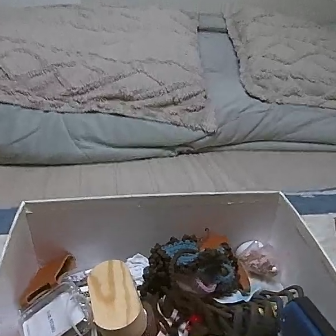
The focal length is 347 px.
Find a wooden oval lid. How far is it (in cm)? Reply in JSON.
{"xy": [116, 301], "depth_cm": 29.3}
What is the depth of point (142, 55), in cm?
75.0
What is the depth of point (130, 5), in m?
0.93
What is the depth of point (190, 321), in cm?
30.5
